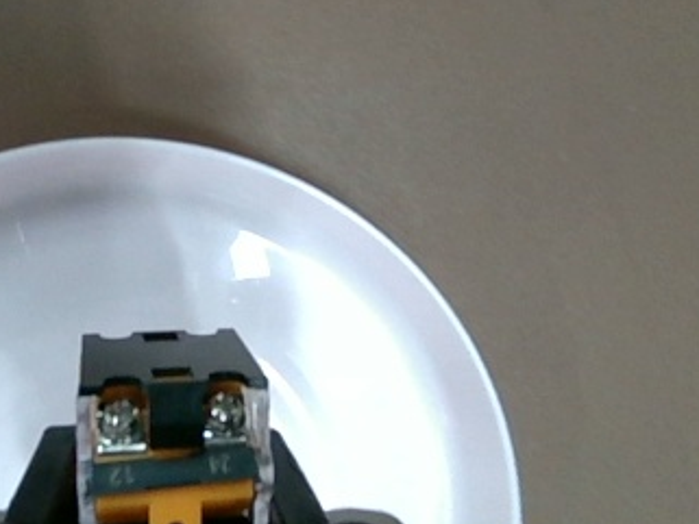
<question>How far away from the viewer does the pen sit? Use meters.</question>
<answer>I can't find the pen in this picture.</answer>
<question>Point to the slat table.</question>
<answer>This photo doesn't show any slat table.</answer>
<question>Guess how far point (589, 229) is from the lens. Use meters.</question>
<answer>0.223m.</answer>
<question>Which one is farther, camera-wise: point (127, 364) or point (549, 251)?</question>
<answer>Point (549, 251).</answer>
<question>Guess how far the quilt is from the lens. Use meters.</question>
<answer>I can't tell, because I don't see any quilt.</answer>
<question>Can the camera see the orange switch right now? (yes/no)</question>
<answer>Yes.</answer>
